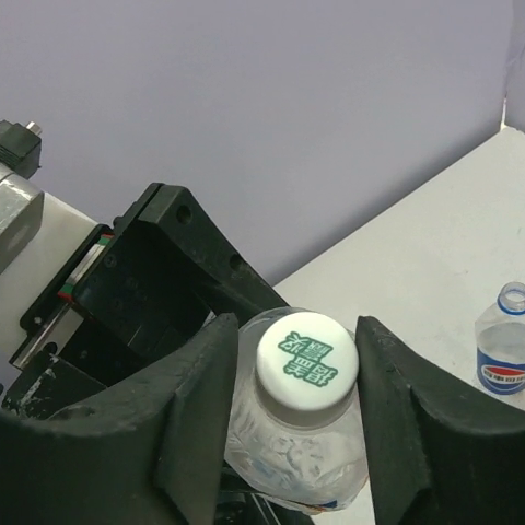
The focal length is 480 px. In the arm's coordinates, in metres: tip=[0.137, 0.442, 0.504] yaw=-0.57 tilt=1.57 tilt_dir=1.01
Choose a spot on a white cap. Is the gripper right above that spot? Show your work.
White cap: at (305, 350)
Where the gripper would land: below the image
Gap right in the image: about 0.005 m
Gap up in the image: about -0.016 m (measured in the arm's xy plane; from this camera angle, the point appears above the landing spot)
Image right, in the arm's axes = (cos(yaw), sin(yaw)) = (cos(-0.57), sin(-0.57)) = (0.842, -0.540)
Image up, in the arm's axes = (-sin(yaw), cos(yaw)) = (0.540, 0.842)
Move = gap right * image right + gap up * image up = 0.005 * (0.842, -0.540) + (-0.016) * (0.540, 0.842) = (-0.004, -0.016) m
New position = tip + move = (0.137, 0.442) + (-0.004, -0.016) = (0.133, 0.426) m
Length of the move = sqrt((-0.004)^2 + (-0.016)^2) = 0.016 m
Lined up (within 0.02 m)? 0.016 < 0.02, so yes
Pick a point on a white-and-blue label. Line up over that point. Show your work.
White-and-blue label: at (505, 377)
Where the gripper would land: below the image
Gap right in the image: about 0.134 m
Gap up in the image: about 0.152 m
Image right, in the arm's axes = (cos(yaw), sin(yaw)) = (cos(-0.57), sin(-0.57)) = (0.842, -0.540)
Image up, in the arm's axes = (-sin(yaw), cos(yaw)) = (0.540, 0.842)
Move = gap right * image right + gap up * image up = 0.134 * (0.842, -0.540) + 0.152 * (0.540, 0.842) = (0.195, 0.056) m
New position = tip + move = (0.137, 0.442) + (0.195, 0.056) = (0.332, 0.498) m
Length of the move = sqrt(0.195^2 + 0.056^2) = 0.203 m
Lined up already (within 0.02 m)? 0.203 >= 0.02, so no
